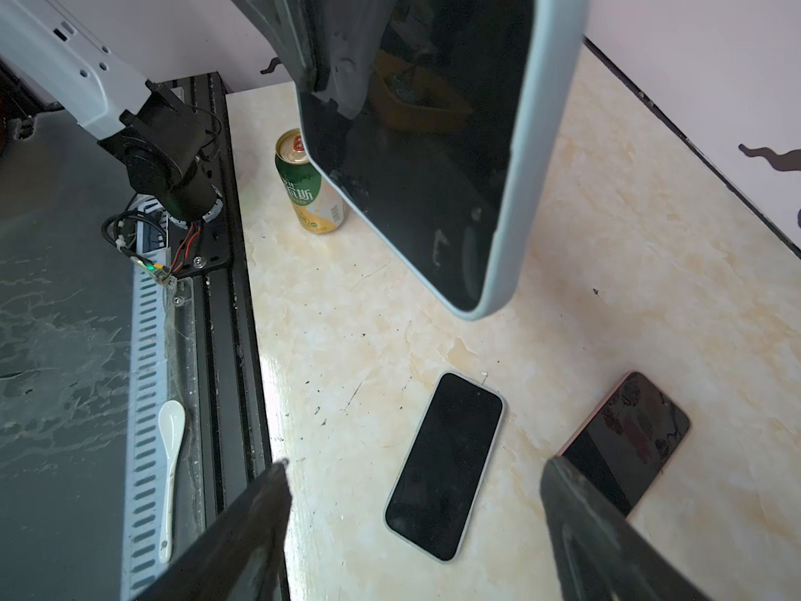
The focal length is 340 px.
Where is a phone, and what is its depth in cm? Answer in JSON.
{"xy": [440, 477], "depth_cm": 32.1}
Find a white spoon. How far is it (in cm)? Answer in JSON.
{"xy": [173, 411], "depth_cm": 33.6}
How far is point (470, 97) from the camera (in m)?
0.066
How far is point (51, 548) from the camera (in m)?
0.295
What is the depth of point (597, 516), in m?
0.070
